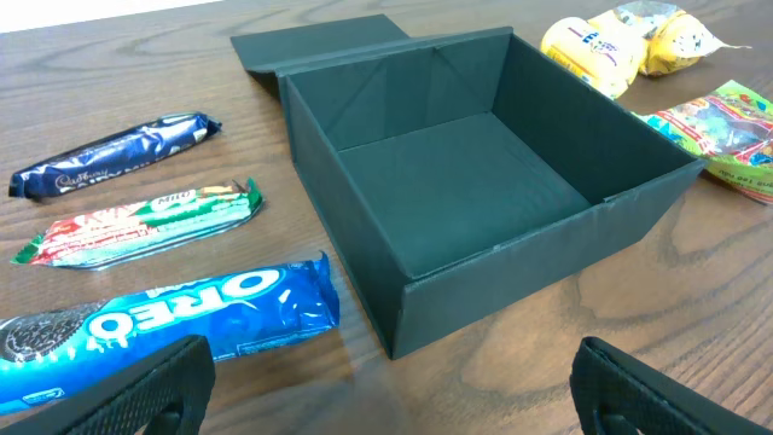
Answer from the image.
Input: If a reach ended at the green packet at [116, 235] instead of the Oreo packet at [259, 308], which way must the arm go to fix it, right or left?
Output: right
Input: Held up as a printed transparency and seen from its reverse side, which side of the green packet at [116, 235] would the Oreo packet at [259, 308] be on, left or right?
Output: left
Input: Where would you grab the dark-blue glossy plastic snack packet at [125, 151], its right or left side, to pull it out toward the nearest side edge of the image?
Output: left
